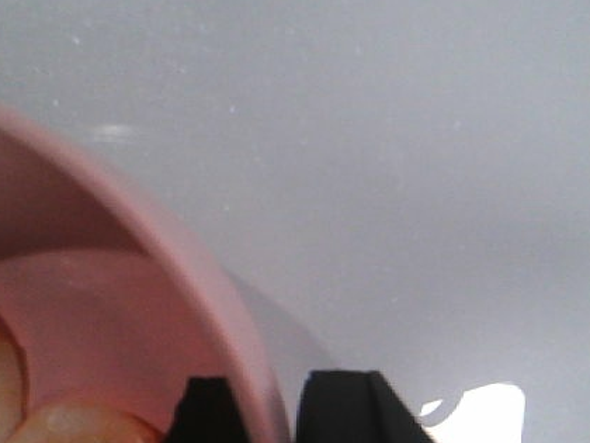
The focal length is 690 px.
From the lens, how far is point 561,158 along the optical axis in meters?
0.153

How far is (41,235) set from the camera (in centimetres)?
14.5

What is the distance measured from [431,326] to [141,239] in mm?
68

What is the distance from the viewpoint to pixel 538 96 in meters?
0.153

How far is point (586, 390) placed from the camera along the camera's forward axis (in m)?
0.156

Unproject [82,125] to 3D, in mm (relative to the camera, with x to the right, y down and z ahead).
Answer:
(-48, -22, 156)

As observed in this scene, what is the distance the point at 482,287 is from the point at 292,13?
2.91 inches

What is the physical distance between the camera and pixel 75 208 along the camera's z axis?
0.142 m

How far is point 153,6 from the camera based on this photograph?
154 mm

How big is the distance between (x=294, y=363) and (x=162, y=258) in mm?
39

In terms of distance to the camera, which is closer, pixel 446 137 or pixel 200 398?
pixel 200 398

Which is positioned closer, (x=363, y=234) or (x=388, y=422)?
(x=388, y=422)

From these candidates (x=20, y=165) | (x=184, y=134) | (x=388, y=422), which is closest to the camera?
(x=388, y=422)

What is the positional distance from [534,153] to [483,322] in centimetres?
3.9

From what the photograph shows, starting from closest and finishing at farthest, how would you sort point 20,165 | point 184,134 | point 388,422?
point 388,422, point 20,165, point 184,134

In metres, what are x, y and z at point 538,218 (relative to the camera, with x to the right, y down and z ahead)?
(0.053, -0.001, 0.155)

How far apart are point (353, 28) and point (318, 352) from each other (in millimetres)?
72

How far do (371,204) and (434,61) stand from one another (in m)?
0.034

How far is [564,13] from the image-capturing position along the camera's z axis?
0.151 metres

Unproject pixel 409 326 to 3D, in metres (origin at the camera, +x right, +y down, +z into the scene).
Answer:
(0.026, 0.024, 0.158)

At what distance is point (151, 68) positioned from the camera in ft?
0.510

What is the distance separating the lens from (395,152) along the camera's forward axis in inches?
6.10
